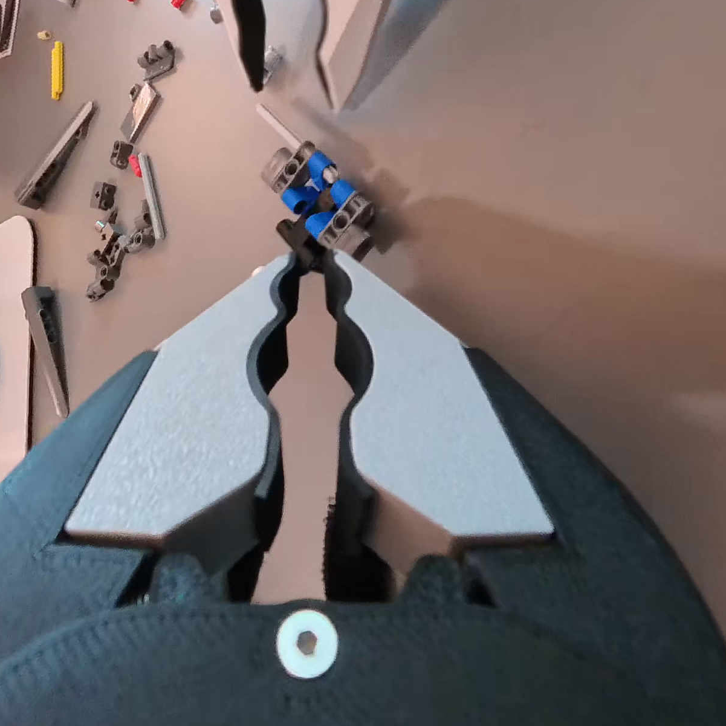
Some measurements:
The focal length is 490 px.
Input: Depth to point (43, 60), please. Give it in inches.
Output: roughly 12.4 inches
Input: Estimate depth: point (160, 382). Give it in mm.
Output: roughly 85 millimeters
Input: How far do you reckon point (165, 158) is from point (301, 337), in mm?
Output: roughly 138 millimeters
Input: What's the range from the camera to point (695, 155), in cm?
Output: roughly 13.4 centimeters
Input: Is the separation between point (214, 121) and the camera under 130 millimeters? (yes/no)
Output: no
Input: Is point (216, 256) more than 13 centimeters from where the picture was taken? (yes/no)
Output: yes
